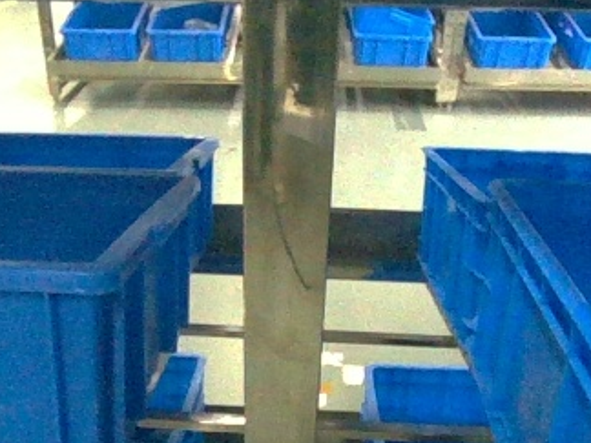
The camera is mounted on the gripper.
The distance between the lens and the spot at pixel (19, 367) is 18 in.
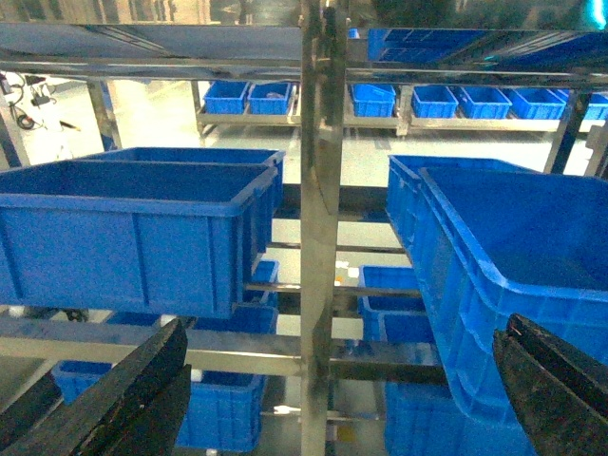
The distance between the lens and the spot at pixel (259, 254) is 28 in.
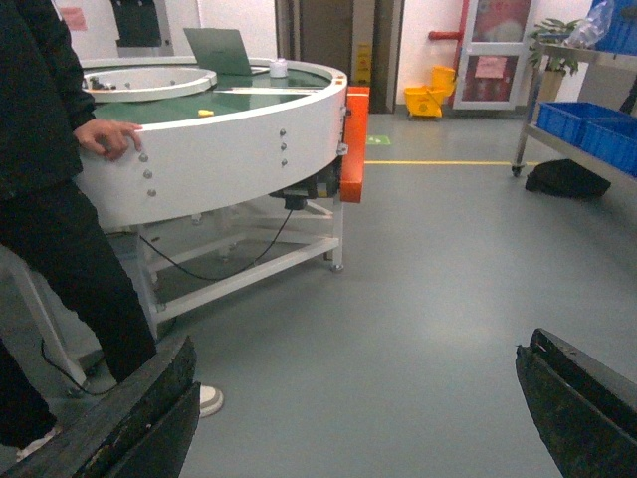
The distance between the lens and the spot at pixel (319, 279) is 74 in.
